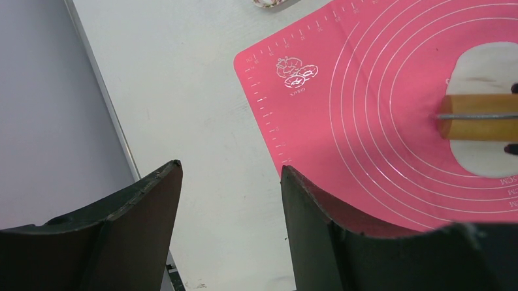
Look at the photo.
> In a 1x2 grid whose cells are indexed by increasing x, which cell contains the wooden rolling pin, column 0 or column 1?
Column 1
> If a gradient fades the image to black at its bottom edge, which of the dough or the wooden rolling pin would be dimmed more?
The wooden rolling pin
